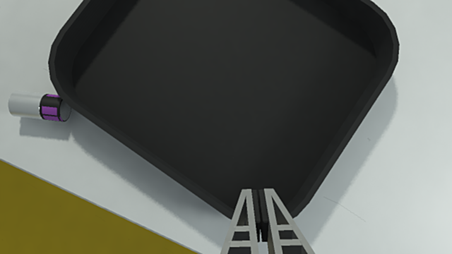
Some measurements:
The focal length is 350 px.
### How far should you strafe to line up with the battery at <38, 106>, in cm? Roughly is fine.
19 centimeters to the left

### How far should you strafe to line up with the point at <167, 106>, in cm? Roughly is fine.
7 centimeters to the left

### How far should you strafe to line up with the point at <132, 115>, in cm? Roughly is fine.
11 centimeters to the left

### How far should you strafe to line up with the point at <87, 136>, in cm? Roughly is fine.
15 centimeters to the left

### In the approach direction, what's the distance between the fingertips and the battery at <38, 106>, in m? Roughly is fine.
0.18 meters

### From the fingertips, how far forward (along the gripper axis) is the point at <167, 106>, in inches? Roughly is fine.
8 inches

